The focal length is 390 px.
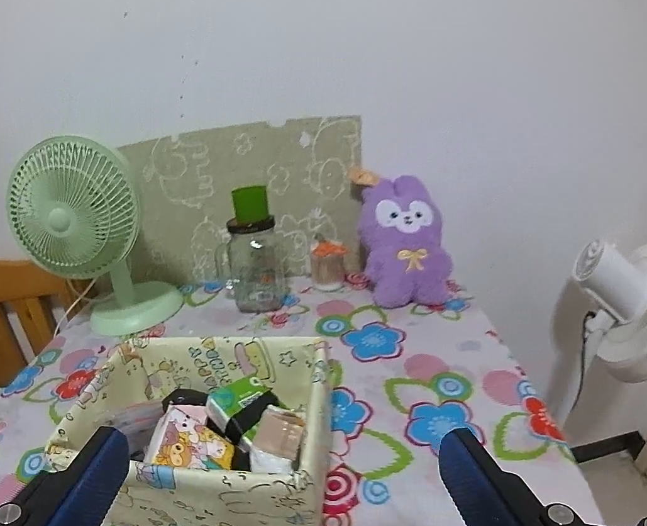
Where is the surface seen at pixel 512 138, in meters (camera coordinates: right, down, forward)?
(0.347, -0.237, 0.629)

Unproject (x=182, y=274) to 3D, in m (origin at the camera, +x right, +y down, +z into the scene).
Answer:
(-0.267, 0.017, 0.702)

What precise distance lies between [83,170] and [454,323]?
53.4 cm

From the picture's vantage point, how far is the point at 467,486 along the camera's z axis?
87 mm

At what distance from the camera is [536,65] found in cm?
57.8

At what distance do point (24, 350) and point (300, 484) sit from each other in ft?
3.021

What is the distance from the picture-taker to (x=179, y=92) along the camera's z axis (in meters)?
0.585

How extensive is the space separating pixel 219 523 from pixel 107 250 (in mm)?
401

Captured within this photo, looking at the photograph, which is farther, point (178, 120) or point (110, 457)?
point (178, 120)

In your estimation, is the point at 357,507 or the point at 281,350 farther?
the point at 281,350

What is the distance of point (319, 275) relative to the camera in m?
0.632

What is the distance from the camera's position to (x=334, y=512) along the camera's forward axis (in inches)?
10.02

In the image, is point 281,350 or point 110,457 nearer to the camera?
point 110,457

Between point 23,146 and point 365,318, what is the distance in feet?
2.398

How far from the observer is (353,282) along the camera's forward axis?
661 mm

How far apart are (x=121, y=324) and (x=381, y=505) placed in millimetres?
473

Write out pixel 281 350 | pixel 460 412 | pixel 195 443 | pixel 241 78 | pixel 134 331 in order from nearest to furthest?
pixel 195 443 → pixel 281 350 → pixel 460 412 → pixel 134 331 → pixel 241 78

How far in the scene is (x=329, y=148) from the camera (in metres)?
0.635

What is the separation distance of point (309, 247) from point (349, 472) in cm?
45.3

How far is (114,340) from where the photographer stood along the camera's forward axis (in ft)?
1.706

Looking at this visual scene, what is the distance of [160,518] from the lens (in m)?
0.209

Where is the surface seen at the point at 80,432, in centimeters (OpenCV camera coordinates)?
(-18.5, 12.5, 23.2)

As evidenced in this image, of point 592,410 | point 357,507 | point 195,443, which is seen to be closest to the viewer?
point 195,443
